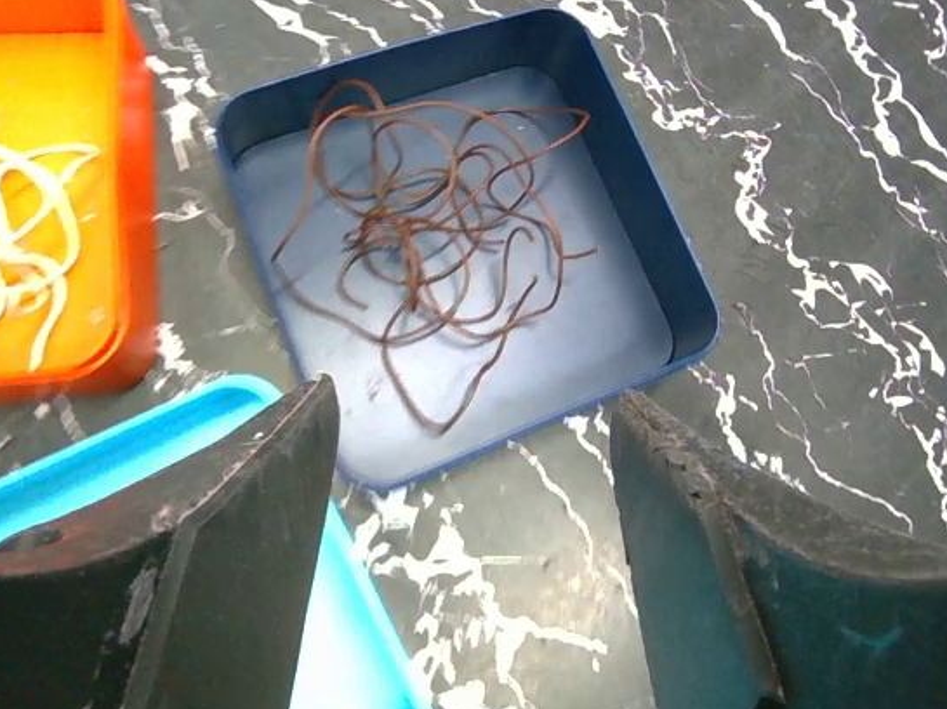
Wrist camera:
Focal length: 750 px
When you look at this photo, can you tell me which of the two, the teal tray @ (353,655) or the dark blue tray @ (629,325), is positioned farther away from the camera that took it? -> dark blue tray
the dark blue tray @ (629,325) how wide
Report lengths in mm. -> 191
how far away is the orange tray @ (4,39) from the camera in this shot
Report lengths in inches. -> 14.5
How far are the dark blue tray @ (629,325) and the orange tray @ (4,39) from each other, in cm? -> 34.5
